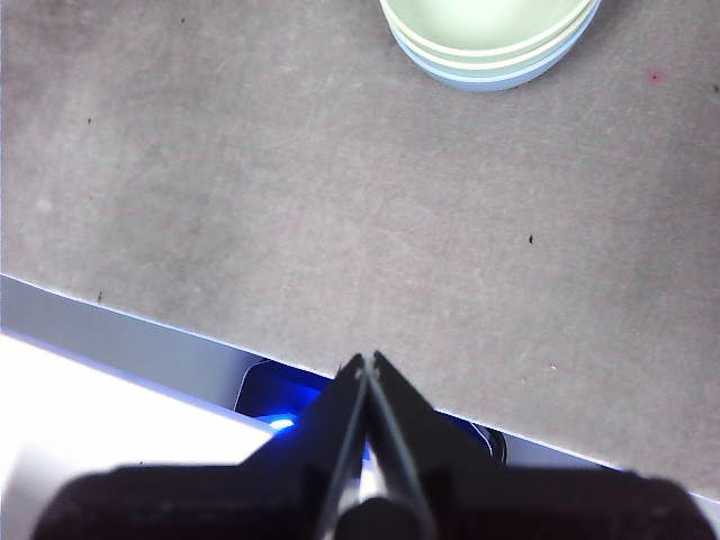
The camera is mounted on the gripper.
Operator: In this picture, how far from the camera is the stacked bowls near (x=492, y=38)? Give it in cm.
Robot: 36.7cm
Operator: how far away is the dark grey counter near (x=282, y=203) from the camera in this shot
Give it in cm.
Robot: 39.7cm
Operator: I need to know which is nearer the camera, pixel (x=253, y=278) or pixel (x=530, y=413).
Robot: Pixel (x=530, y=413)
